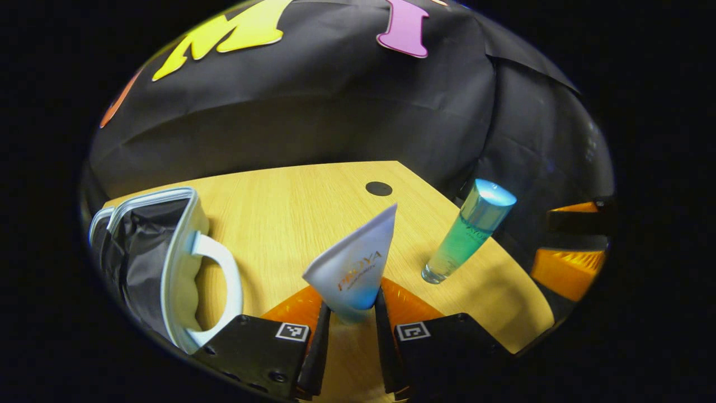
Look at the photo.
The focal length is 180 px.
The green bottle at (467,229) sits 5.0 inches from the camera.
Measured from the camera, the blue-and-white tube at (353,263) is 3.4 inches away.
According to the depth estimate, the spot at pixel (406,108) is 15.7 inches from the camera.
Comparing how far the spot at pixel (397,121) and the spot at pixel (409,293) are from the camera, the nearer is the spot at pixel (409,293).
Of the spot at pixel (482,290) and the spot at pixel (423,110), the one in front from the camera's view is the spot at pixel (482,290).
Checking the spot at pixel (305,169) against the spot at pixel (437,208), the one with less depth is the spot at pixel (437,208).
